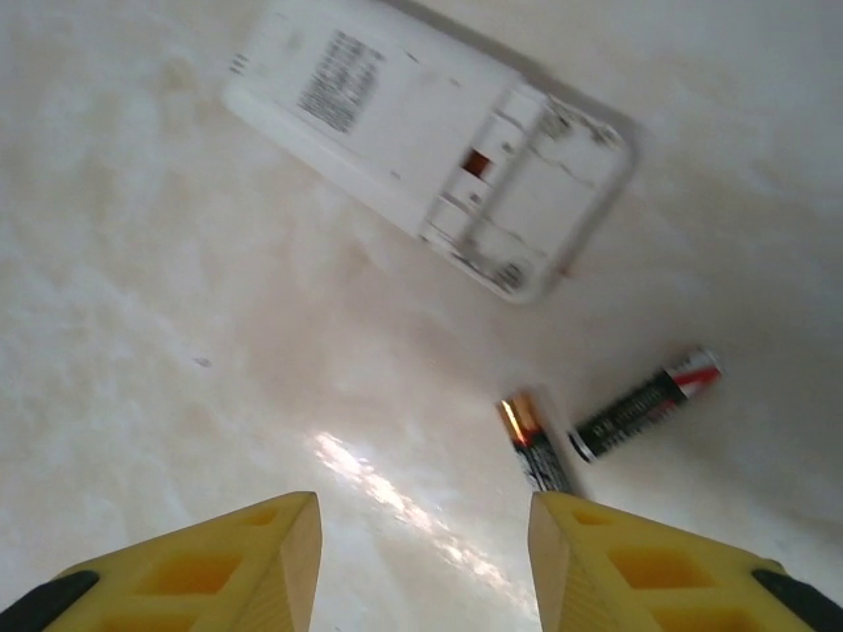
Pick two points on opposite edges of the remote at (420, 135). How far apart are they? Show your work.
Real size ~ 6.3 cm
Edge pixels: (371, 208), (485, 41)
Apparent size = sqrt((485 - 371)**2 + (208 - 41)**2) = 202 px
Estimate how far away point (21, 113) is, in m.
0.227
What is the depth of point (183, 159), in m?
0.196
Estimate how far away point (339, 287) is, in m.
0.172
